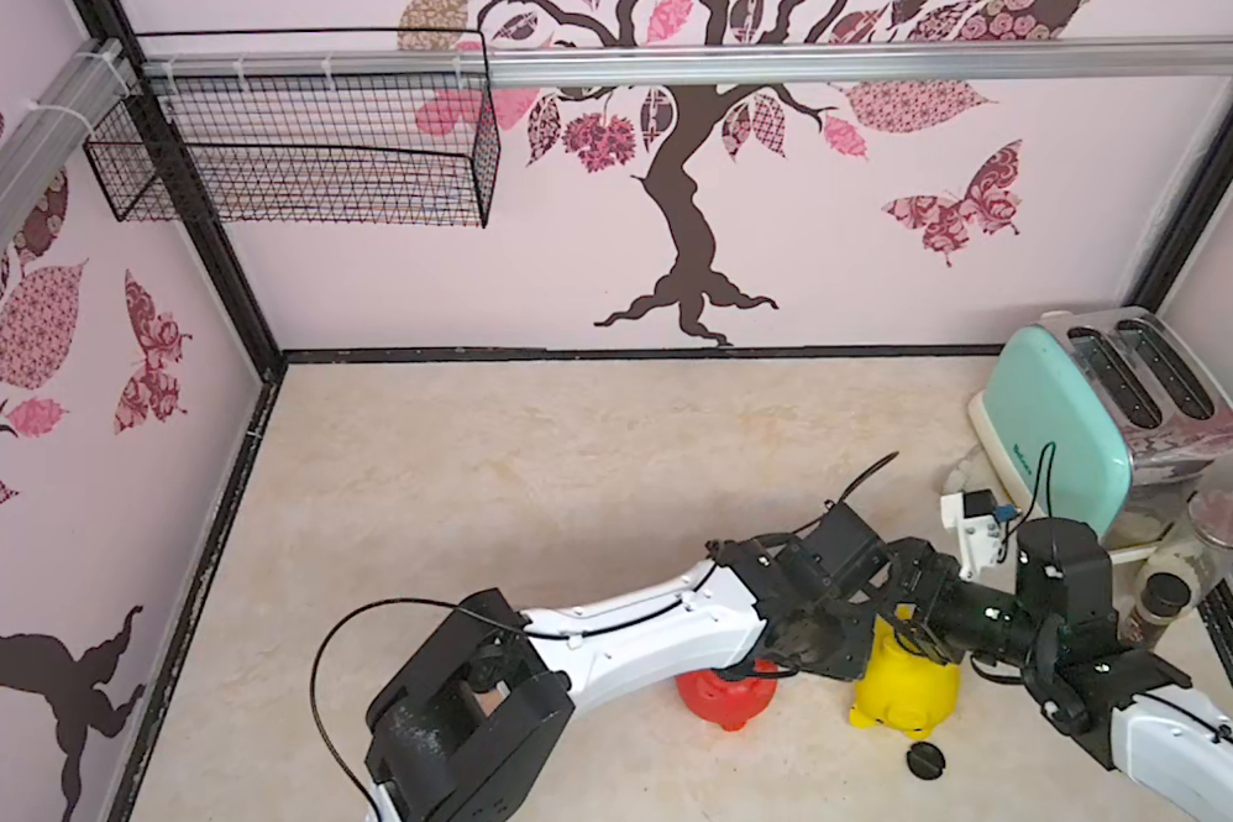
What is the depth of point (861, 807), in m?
0.85
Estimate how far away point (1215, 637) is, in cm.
98.0
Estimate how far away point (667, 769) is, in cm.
87.4
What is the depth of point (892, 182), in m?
1.09
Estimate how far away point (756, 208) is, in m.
1.13
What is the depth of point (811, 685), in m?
0.93
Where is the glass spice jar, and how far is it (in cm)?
(1218, 524), 87.8 cm
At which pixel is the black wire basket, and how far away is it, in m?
(278, 130), 0.968 m
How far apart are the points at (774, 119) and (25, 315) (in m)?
0.78
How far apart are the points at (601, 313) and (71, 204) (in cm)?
62.0
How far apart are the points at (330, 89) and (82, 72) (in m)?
0.22
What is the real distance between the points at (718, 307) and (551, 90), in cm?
37.6
